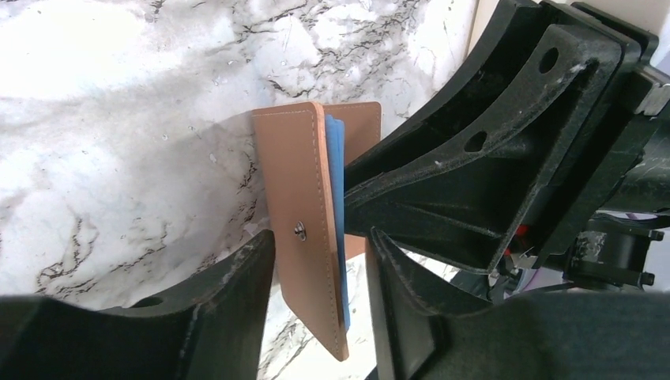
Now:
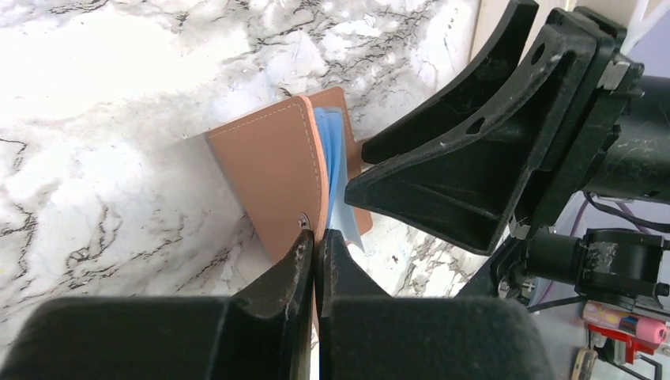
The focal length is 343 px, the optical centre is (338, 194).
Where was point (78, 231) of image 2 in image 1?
[49, 246]
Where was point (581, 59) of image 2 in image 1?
[604, 68]
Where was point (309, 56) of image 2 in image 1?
[300, 44]
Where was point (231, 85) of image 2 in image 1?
[215, 79]
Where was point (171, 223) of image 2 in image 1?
[152, 231]
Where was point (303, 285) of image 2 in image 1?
on the gripper
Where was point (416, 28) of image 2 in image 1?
[415, 10]
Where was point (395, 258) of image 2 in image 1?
hidden
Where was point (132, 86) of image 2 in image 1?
[103, 84]
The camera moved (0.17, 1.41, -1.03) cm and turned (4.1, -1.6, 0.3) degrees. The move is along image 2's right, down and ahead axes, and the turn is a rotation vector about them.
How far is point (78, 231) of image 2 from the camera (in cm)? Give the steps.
Match in image 1: (49, 246)
Lens distortion: small
Without the rotation = (49, 246) rotated by (-4.1, 1.6, -0.3) degrees = (62, 271)
Shift in y = 271 − 231 = 40 px
Pixels from centre = 271 − 194 = 77 px
Depth = (focal length × move down − pixels from centre × move ahead) ÷ shift = (343 × 1.41 − 77 × (-1.03)) ÷ 40 = (483.63 − (-79.31)) ÷ 40 = 562.94 ÷ 40 = 14.1 cm
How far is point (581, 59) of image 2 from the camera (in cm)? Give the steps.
Match in image 1: (604, 68)
Lens distortion: small
Without the rotation = (604, 68) rotated by (-4.1, 1.6, -0.3) degrees = (612, 91)
Shift in y = 91 − 59 = 32 px
Pixels from centre = 91 − 194 = -103 px
Depth = (focal length × move down − pixels from centre × move ahead) ÷ shift = (343 × 1.41 − (-103) × (-1.03)) ÷ 32 = (483.63 − 106.09) ÷ 32 = 377.54 ÷ 32 = 11.8 cm
